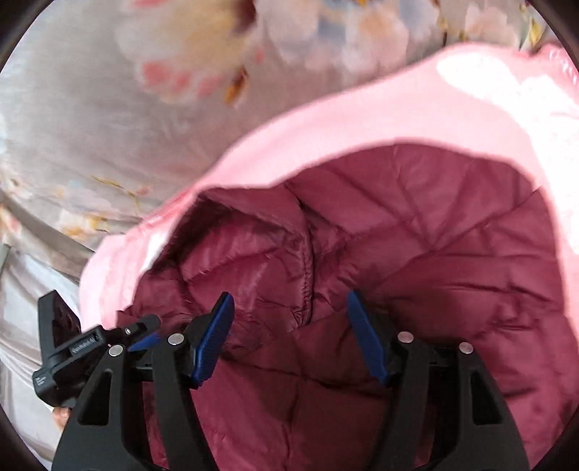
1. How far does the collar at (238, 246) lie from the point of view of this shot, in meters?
0.205
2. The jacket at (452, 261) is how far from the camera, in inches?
3.5
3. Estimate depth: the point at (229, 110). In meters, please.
0.243
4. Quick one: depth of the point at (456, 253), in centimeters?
8.9
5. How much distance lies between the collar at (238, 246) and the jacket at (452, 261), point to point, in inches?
6.8
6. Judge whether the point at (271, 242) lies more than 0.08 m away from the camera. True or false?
true
